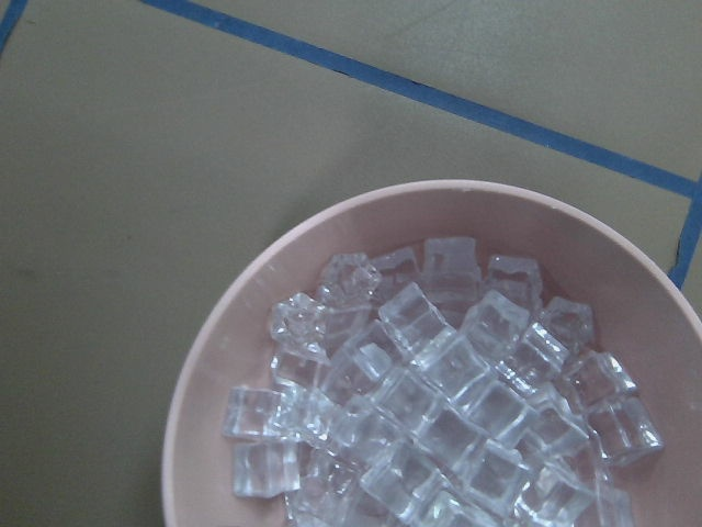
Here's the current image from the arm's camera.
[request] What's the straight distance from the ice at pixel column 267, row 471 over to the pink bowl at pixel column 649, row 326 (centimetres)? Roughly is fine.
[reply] 17
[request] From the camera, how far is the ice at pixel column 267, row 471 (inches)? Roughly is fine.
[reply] 9
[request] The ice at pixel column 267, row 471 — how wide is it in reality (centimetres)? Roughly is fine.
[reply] 3
